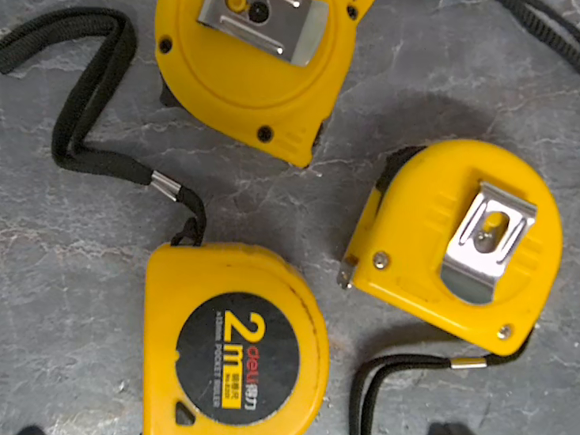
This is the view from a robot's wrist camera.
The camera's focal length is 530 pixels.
Query: How far is the surface at (430,71) from me, looking through this camera?
Result: 7.2 inches, roughly.
Query: Please compute the straight-line distance between the surface at (508,187) and the surface at (430,71).
Result: About 1.7 inches, straight-line.
Query: Where along the depth axis is the surface at (215,26), counting from the camera?
Result: Estimated at 5.5 inches.
Query: What's the distance to the surface at (508,187) from the camera position?
Result: Maybe 6.6 inches.
